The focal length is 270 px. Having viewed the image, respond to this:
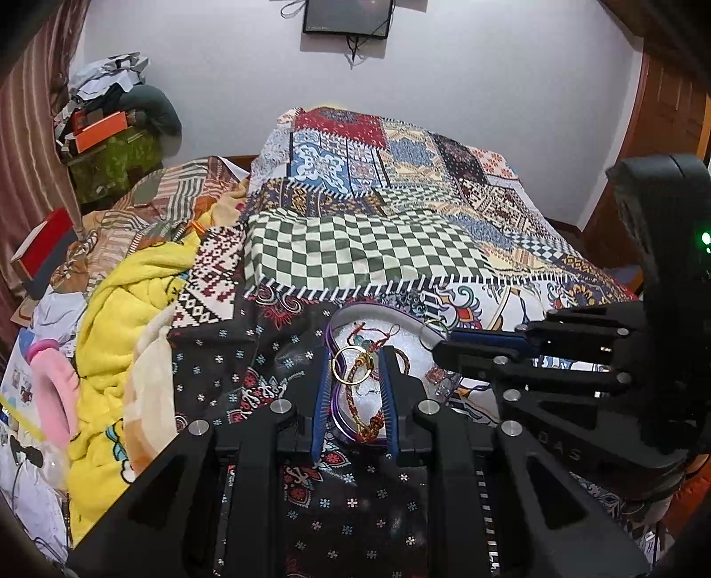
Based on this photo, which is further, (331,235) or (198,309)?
(331,235)

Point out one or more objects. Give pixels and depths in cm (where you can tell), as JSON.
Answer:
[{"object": "gold ring", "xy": [350, 366]}, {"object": "patchwork quilt", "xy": [365, 253], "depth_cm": 26.3}, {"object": "purple heart-shaped box", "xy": [368, 307], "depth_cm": 19.9}, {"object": "orange box", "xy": [100, 133]}, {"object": "yellow blanket", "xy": [119, 311]}, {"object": "screen", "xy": [347, 16]}]

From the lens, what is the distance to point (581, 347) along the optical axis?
4.16 inches

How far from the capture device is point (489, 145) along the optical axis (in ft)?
4.433

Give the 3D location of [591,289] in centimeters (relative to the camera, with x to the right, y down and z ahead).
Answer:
(30.9, 0.4, 26.1)

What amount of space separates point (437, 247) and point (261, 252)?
0.577 ft

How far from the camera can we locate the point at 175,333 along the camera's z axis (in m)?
0.191

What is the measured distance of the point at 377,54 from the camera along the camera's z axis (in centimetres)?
98.1

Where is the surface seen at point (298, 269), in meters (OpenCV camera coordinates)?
(-0.054, -0.016, 0.251)

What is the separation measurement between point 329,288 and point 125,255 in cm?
55.2

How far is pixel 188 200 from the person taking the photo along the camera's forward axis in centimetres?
69.7

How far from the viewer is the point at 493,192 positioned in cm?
62.4

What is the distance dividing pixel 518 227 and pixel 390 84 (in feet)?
3.559

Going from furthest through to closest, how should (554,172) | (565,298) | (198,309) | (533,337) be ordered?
(554,172) → (565,298) → (198,309) → (533,337)

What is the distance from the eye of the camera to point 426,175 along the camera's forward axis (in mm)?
590

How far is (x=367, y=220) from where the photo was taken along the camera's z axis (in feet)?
1.032

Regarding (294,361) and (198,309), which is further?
(198,309)

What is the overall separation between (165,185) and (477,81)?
155.4 centimetres
